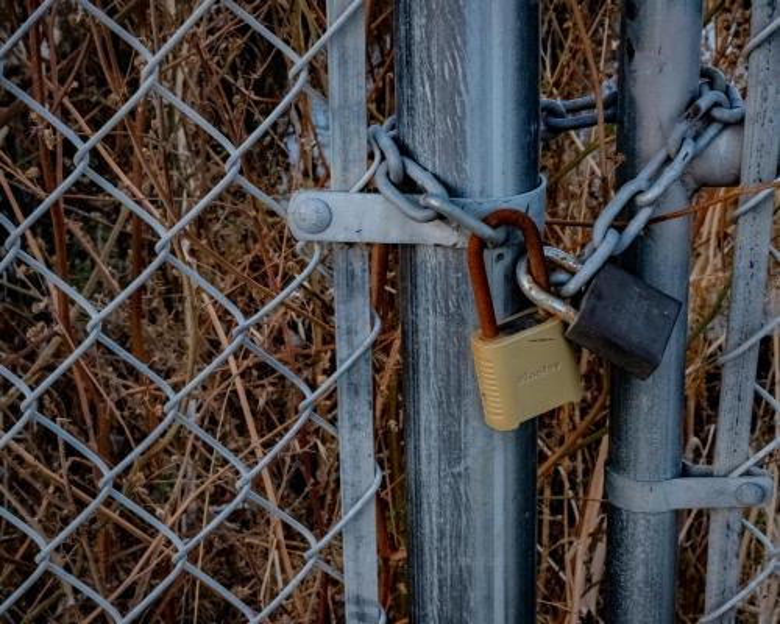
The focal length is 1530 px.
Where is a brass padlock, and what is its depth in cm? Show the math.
Pixel: (518, 343)
Endpoints: (499, 209), (529, 418)
Size in the image = sqrt((529 - 499)**2 + (418 - 209)**2) = 211 px
True size ~ 10.3 cm
Depth = focal length * true size / size in the image = 1530 * 10.3 / 211 = 74.7 cm
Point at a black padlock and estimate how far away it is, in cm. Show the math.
Pixel: (612, 314)
Endpoints: (518, 265), (666, 343)
Size in the image = sqrt((666 - 518)**2 + (343 - 265)**2) = 167 px
True size ~ 8.3 cm
Depth = focal length * true size / size in the image = 1530 * 8.3 / 167 = 76.0 cm
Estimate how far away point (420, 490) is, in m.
0.814
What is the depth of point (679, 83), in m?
0.781
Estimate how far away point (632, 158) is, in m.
0.797
